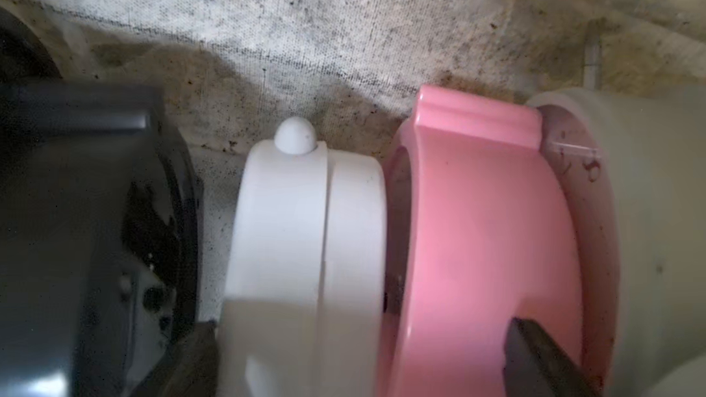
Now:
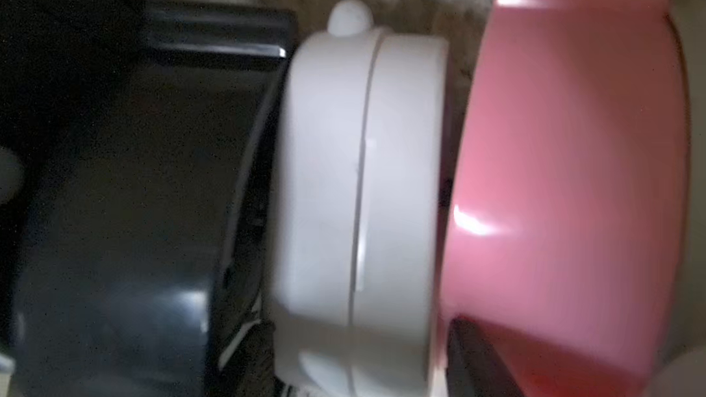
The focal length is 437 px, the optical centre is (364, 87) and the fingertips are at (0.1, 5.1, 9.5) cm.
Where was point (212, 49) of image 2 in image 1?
[88, 126]
